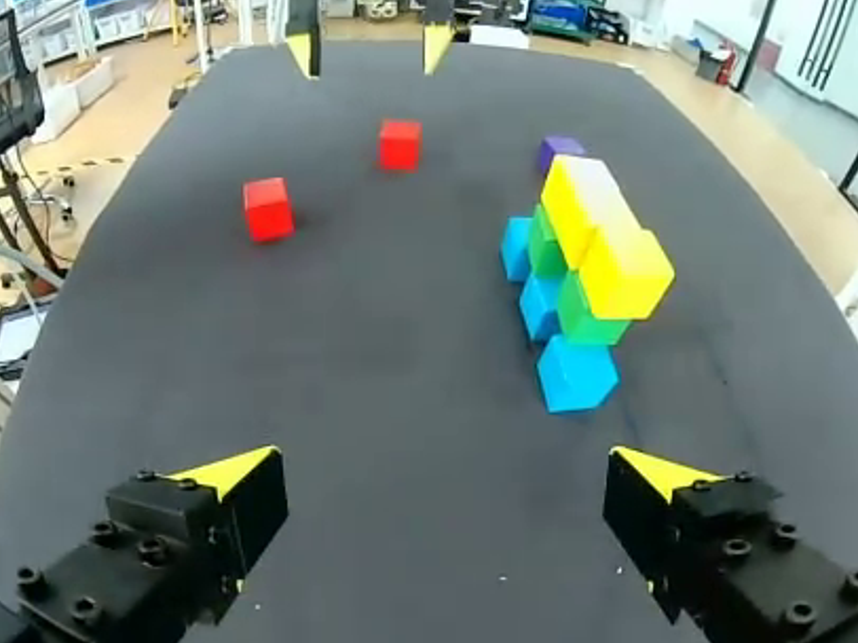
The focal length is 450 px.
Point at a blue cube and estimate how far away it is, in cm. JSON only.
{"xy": [577, 375], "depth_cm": 21.3}
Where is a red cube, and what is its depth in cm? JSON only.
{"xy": [267, 195], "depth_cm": 27.3}
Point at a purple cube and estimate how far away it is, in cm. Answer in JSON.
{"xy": [554, 144], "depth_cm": 36.3}
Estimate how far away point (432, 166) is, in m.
0.37
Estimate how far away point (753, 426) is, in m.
0.23
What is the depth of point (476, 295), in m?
0.28
